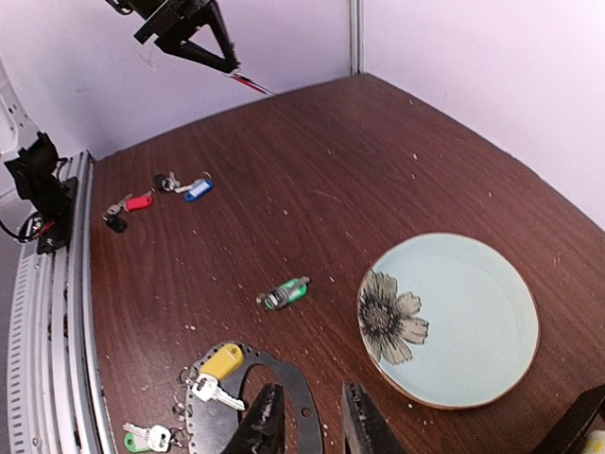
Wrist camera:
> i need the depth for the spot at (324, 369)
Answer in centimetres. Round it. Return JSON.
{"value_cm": 28}
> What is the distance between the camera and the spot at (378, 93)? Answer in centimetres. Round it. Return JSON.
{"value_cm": 67}
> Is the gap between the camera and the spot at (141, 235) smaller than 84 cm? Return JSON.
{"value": true}
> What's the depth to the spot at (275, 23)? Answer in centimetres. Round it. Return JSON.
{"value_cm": 64}
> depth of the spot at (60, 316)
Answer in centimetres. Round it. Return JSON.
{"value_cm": 33}
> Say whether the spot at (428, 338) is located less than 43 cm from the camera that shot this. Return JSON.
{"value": true}
